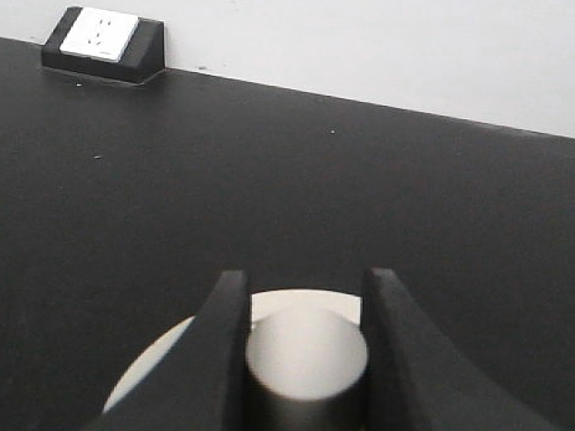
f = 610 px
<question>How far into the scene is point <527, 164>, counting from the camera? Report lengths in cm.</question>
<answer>72.3 cm</answer>
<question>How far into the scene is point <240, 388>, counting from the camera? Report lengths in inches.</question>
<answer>4.1 in</answer>
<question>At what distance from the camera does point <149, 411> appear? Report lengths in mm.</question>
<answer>75 mm</answer>
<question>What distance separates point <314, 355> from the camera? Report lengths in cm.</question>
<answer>10.7 cm</answer>
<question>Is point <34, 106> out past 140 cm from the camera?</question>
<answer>No</answer>
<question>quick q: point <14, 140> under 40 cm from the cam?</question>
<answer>No</answer>
